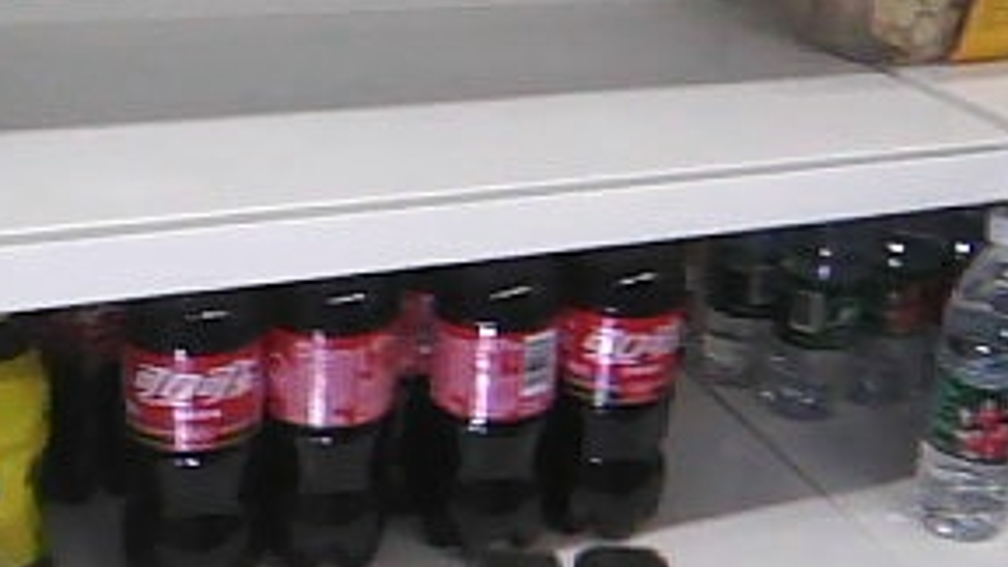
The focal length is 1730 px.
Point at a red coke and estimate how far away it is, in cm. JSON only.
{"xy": [190, 348], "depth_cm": 94.4}
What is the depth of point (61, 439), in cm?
101.8
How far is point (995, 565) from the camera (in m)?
1.120
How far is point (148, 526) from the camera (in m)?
0.990
